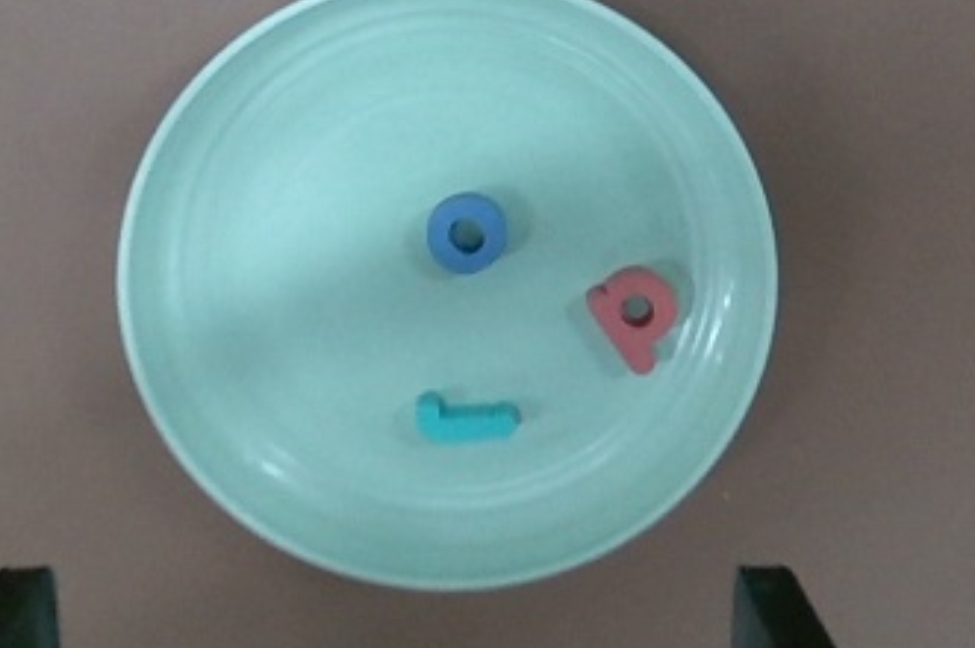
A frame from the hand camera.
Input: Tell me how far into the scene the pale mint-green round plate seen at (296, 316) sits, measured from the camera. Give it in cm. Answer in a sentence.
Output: In this image, the depth of the pale mint-green round plate is roughly 36.8 centimetres.
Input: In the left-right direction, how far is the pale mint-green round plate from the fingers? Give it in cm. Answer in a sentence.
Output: Measured left/right from the fingertips, the pale mint-green round plate sits 4.7 centimetres left.
